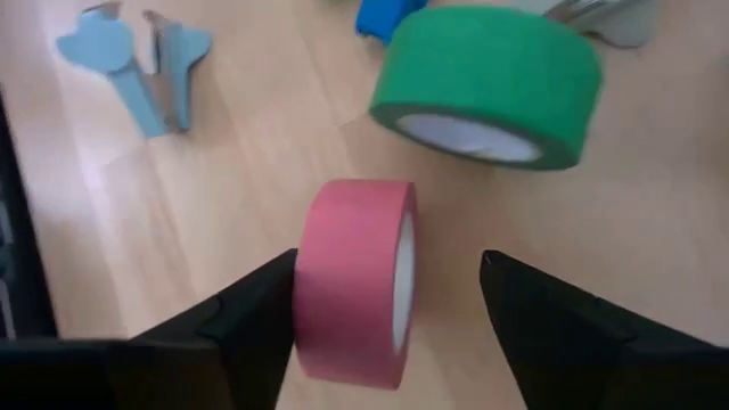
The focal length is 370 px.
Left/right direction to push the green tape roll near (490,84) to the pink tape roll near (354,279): left.
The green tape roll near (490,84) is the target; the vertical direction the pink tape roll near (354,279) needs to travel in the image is up.
